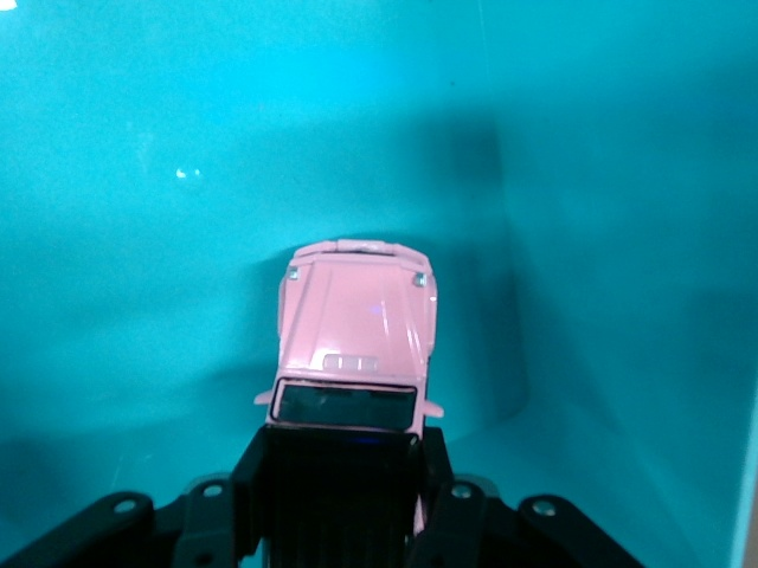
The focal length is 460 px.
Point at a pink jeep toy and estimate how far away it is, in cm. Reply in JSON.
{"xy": [357, 298], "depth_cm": 14.0}
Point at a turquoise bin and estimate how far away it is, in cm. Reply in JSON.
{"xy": [561, 148], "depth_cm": 15.0}
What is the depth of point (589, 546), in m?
0.095
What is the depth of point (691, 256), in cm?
12.3
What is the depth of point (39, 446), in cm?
16.1
